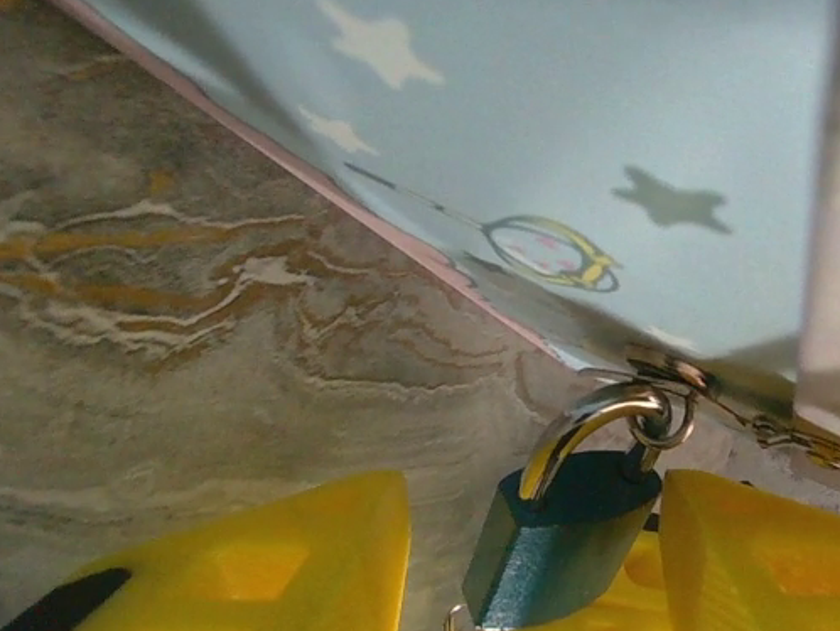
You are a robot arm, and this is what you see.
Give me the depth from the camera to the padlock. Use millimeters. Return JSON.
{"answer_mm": 83}

